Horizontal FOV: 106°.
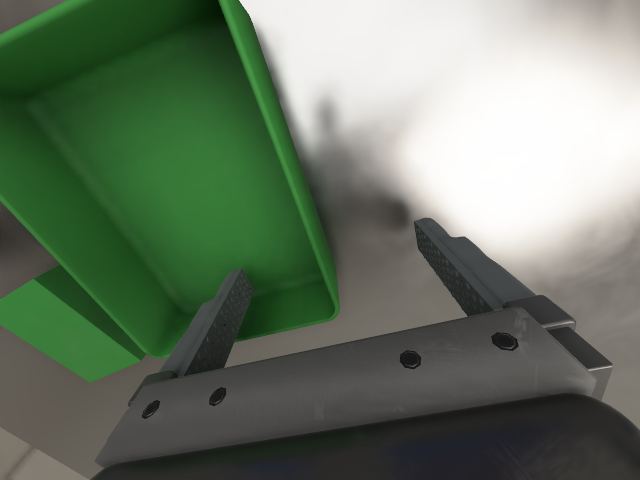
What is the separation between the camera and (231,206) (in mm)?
152

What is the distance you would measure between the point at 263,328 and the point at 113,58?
0.158 metres

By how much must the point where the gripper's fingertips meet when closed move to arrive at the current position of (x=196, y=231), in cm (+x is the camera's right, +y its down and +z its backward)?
(-8.8, -1.7, -0.6)

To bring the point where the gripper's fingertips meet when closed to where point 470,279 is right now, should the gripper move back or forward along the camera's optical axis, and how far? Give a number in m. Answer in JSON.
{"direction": "back", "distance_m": 0.065}

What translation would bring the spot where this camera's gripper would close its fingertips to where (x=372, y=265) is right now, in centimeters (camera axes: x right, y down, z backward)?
(3.3, 0.7, -2.1)

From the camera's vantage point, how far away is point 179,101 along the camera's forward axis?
126 millimetres

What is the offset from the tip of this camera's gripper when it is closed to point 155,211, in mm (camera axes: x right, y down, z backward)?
(-111, -30, 0)

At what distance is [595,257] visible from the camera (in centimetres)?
17.0

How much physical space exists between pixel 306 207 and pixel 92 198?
0.443 ft

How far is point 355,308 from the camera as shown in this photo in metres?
0.194

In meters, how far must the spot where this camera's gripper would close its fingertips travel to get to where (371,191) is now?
0.050

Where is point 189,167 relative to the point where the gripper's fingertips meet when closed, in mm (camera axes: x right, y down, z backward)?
(-82, -55, 12)

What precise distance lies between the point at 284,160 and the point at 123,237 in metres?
0.133

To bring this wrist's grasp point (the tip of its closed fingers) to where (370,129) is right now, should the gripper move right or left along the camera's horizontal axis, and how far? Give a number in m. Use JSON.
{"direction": "right", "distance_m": 0.023}

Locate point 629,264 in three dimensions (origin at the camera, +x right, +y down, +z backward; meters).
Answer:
(0.222, 0.018, -0.172)

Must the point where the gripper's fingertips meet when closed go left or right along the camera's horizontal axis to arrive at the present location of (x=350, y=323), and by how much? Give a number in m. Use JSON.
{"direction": "right", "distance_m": 0.021}

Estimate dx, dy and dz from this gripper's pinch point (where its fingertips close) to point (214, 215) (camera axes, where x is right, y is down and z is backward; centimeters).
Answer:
(-7.3, -2.8, -0.1)

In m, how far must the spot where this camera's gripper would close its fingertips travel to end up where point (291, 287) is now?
0.041

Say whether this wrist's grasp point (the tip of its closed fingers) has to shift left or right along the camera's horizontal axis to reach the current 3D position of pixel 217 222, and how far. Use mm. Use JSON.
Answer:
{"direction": "left", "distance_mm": 72}

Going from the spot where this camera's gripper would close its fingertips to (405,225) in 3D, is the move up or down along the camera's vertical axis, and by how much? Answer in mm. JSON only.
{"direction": "up", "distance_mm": 21}
